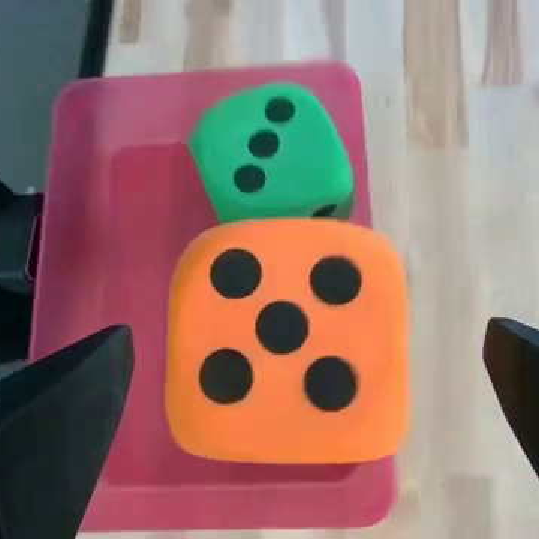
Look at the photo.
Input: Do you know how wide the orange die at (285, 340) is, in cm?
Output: Approximately 7.7 cm.
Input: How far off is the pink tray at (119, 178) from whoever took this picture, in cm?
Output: 35.1 cm.
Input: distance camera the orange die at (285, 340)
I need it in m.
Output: Close to 0.154 m.
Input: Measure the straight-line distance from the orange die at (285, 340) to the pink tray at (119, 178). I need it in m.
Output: Straight line: 0.244 m.
